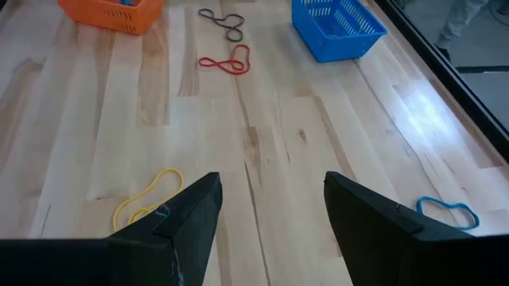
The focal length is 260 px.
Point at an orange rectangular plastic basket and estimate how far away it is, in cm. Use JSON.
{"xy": [103, 13], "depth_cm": 40.3}
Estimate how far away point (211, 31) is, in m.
0.457
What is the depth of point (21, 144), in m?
0.301
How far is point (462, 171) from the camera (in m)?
0.338
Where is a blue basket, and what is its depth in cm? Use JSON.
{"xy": [339, 30], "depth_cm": 49.0}
